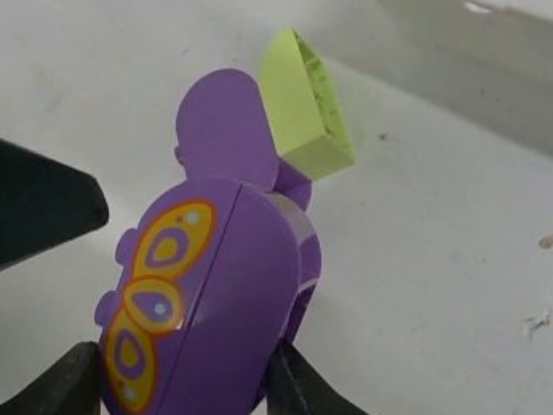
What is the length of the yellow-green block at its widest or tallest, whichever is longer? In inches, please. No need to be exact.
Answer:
2
